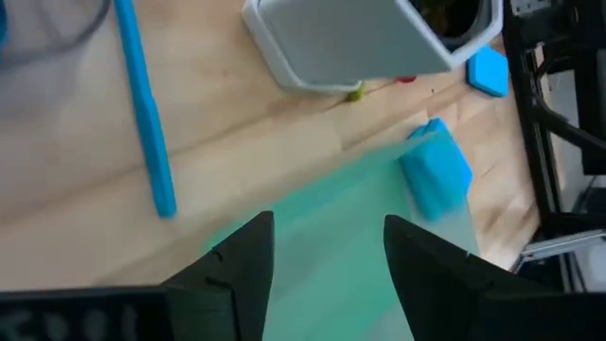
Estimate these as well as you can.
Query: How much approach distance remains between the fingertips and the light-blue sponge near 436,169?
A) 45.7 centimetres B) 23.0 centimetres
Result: B
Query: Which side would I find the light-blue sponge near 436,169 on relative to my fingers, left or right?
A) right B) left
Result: A
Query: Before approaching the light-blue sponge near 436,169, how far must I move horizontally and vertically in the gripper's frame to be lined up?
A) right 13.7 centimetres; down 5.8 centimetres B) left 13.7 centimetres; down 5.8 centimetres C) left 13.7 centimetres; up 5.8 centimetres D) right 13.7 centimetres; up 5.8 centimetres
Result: A
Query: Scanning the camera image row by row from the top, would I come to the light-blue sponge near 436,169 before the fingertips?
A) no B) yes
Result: B
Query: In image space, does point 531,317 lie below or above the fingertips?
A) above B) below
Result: B
